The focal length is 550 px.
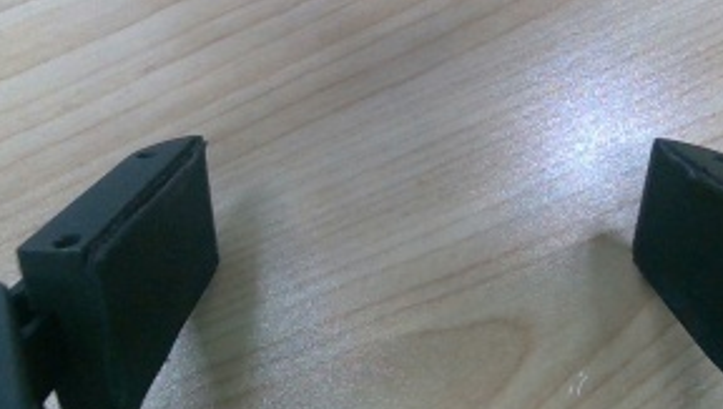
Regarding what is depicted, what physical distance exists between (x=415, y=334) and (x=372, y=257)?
0.63 inches

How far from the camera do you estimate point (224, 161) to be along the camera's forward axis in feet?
0.36

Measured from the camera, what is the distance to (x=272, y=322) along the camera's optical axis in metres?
0.10

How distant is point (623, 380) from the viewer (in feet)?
0.30

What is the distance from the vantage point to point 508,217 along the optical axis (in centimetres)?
10.3

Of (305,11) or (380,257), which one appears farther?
(305,11)

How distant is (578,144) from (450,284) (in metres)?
0.04

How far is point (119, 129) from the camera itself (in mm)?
114

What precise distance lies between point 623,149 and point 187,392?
9.4 centimetres

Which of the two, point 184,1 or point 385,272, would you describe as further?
point 184,1

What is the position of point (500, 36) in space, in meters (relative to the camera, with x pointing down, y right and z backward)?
(-0.038, 0.031, -0.118)

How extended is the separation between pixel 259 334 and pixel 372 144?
0.04 m

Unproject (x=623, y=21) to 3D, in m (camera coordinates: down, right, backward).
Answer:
(-0.042, 0.060, -0.118)

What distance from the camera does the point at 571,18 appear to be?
119 millimetres

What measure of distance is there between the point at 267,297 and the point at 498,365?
0.04 m

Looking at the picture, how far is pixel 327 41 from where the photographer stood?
0.393 feet

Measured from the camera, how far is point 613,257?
0.10m

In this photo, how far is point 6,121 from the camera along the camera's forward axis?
11.6cm

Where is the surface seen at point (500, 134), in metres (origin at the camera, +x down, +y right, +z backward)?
(-0.014, 0.029, -0.110)

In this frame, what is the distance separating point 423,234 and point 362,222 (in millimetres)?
12
